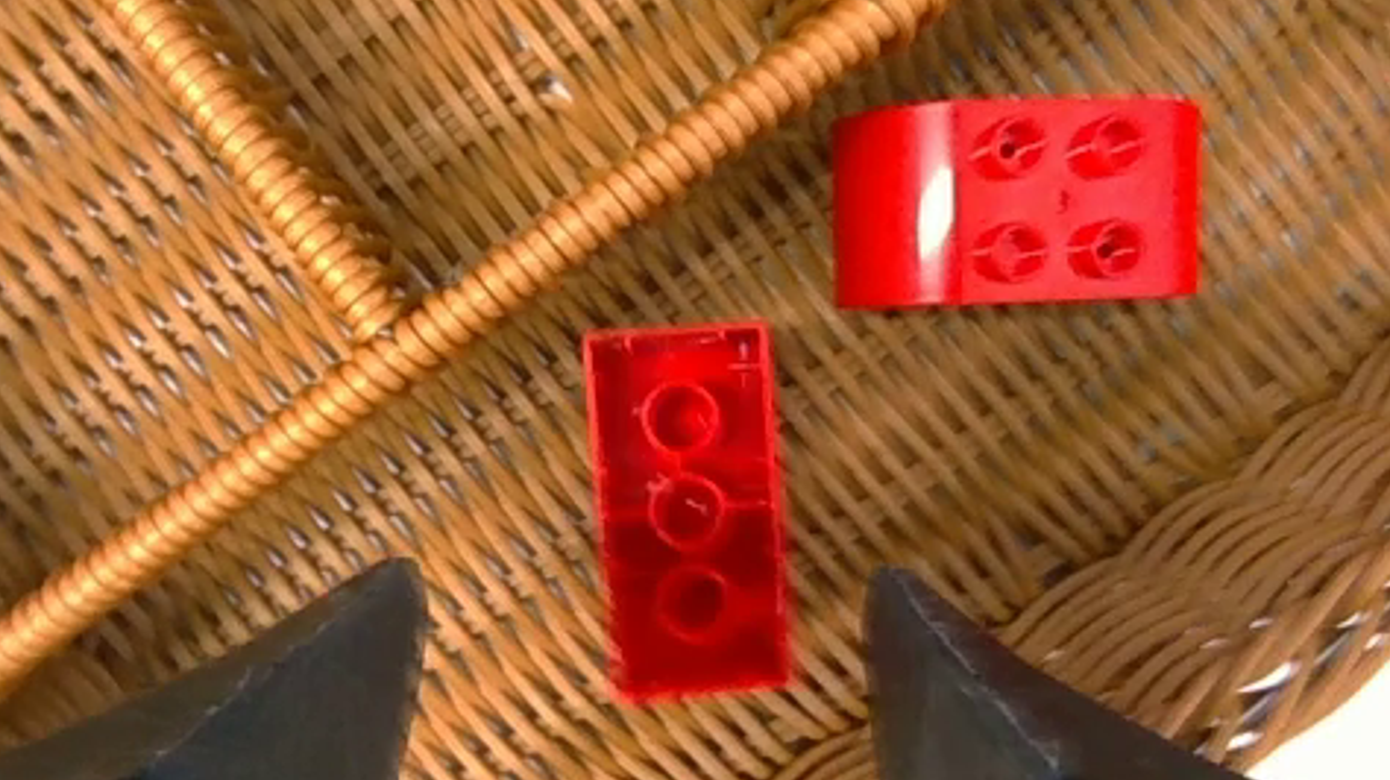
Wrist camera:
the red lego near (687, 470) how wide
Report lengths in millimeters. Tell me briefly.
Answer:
Probably around 32 millimeters.
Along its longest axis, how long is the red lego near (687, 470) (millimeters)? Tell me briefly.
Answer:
Roughly 65 millimeters.
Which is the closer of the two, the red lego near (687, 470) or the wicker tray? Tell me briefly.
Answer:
the wicker tray
